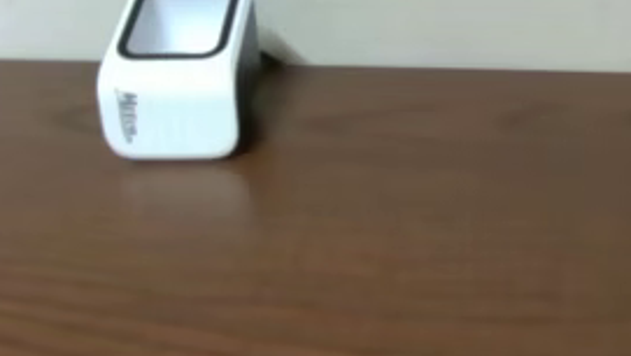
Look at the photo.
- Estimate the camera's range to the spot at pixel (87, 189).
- It's 49.5 cm away.
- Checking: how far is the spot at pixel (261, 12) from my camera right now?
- I'd say 61.0 cm.
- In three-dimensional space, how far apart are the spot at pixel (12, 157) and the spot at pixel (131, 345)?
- I'd say 22.9 cm.
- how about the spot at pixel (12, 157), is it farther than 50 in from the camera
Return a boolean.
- false
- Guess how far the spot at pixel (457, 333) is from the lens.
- Around 34.9 cm.
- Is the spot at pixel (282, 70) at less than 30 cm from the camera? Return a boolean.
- false
